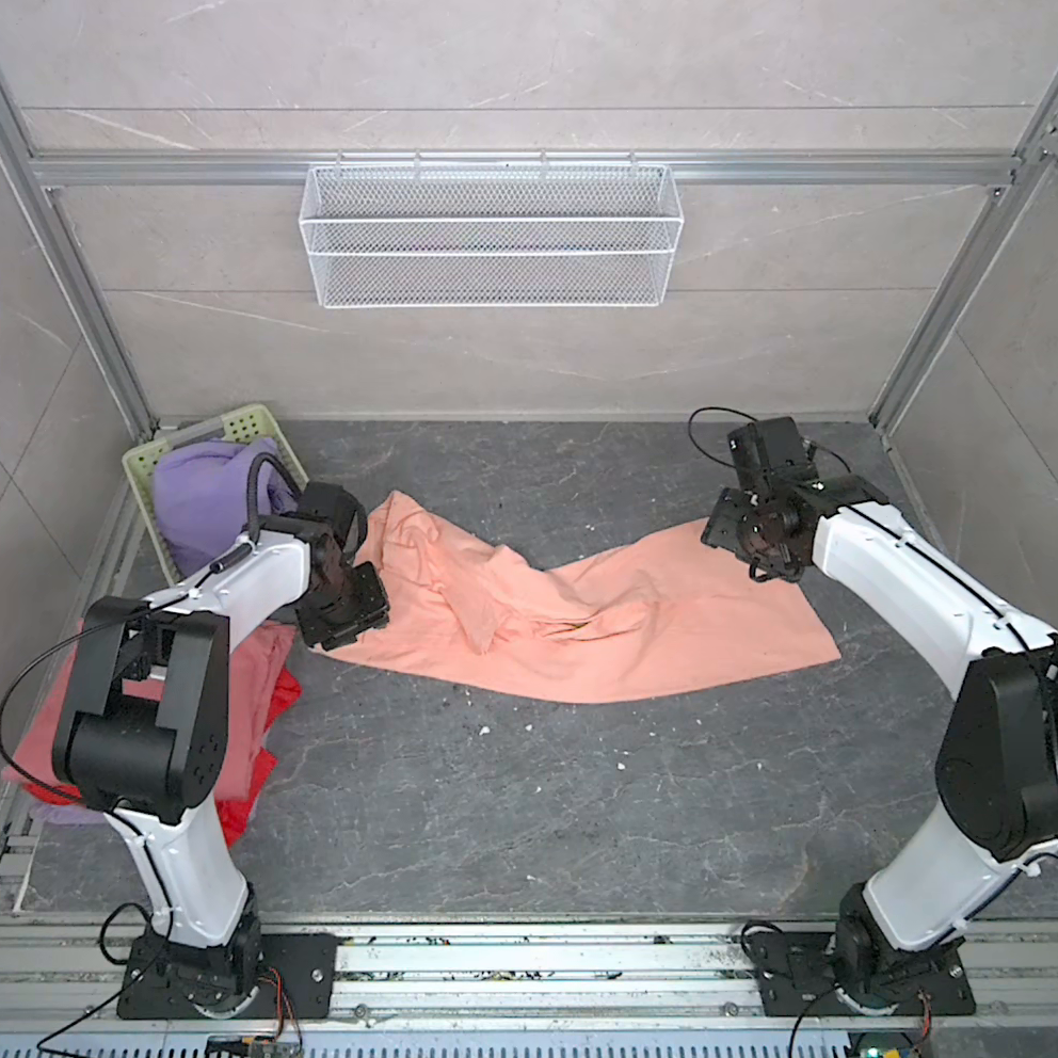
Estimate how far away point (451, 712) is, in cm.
92.6
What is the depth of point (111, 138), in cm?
91.7
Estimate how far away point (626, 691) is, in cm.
93.9
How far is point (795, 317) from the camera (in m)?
1.115
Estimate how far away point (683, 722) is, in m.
0.918
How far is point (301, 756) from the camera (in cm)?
89.3
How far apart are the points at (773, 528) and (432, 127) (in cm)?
59.6
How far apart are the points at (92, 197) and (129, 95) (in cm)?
15.6
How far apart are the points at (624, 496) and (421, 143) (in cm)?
55.2
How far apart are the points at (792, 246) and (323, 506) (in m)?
0.710
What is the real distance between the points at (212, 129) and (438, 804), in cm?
81.7
